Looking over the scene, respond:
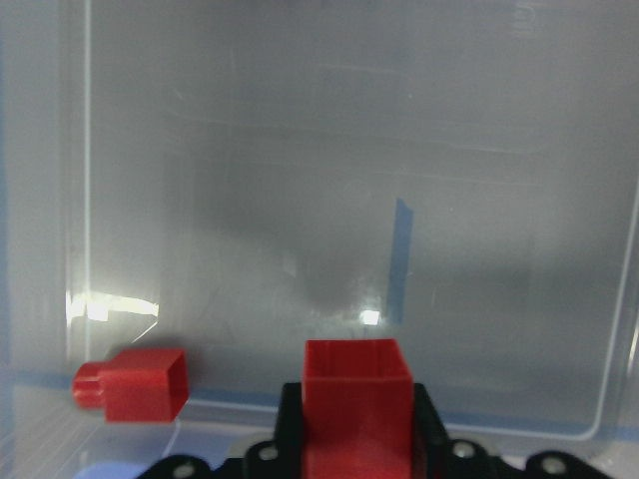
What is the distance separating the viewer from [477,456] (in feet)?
0.363

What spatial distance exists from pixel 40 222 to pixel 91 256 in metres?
0.036

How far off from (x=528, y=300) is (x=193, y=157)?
20.8 centimetres

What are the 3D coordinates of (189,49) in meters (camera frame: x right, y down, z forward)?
(-0.074, -0.104, 0.252)

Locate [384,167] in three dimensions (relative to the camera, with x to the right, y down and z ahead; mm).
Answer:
(34, -40, 257)

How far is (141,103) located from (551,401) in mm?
293

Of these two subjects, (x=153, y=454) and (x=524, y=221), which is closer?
(x=524, y=221)

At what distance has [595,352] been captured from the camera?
0.268m

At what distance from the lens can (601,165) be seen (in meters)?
0.253

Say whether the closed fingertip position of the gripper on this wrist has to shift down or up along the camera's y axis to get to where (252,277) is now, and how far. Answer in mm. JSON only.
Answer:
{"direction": "up", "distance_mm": 36}

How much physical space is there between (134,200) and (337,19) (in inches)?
5.96

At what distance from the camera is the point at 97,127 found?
0.852ft

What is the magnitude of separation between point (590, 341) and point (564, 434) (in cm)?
5.9

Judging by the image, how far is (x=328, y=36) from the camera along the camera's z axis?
249 millimetres

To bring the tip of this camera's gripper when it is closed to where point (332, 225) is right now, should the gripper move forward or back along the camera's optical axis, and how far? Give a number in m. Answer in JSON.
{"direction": "forward", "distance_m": 0.102}

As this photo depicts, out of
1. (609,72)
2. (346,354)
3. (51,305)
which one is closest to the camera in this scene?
(346,354)

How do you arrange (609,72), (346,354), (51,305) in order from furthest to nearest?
1. (51,305)
2. (609,72)
3. (346,354)

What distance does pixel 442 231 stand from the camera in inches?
10.28

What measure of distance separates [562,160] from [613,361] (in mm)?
122

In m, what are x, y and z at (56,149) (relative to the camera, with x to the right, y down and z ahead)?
(-0.152, -0.051, 0.262)

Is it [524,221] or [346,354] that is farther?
[524,221]

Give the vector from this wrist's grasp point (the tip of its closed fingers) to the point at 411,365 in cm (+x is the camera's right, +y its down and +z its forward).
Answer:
(4.0, 1.6, 11.2)

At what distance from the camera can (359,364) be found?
0.150 metres

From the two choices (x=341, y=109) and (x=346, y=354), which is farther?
(x=341, y=109)

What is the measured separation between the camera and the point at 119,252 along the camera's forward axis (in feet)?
0.884

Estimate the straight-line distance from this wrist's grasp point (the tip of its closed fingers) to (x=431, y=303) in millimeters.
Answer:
120

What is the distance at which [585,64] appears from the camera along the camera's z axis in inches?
9.69
